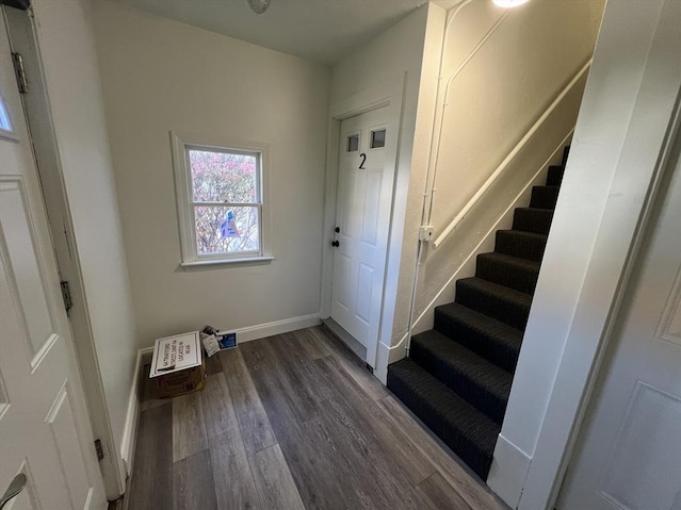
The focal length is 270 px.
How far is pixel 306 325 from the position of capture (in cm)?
291

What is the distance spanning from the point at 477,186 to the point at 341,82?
144 centimetres

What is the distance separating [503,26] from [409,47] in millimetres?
734

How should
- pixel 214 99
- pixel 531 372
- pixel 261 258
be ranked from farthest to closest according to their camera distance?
pixel 261 258, pixel 214 99, pixel 531 372

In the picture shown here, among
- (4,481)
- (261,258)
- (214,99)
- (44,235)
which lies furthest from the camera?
(261,258)

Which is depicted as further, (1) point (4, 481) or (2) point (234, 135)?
(2) point (234, 135)

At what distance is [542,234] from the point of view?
2.19 m

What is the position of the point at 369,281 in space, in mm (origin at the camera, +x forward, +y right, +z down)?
(2259, 240, 225)

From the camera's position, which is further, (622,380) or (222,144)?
(222,144)

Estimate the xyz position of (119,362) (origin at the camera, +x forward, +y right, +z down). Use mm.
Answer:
(1482, -1220, 595)

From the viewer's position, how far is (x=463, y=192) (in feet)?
6.67

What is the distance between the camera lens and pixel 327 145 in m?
2.56

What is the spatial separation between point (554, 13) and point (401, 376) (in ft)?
9.91

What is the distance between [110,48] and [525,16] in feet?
9.22

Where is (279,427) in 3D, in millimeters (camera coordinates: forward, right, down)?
(1708, -389, 1100)

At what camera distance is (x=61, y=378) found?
3.01 ft

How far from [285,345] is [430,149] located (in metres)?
2.09

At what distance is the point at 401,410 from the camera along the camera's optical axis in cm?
189

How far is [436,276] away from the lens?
2.11m

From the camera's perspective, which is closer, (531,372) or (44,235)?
(44,235)

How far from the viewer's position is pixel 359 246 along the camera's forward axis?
236cm

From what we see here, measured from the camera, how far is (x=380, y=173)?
6.73 ft

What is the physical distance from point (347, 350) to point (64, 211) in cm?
219
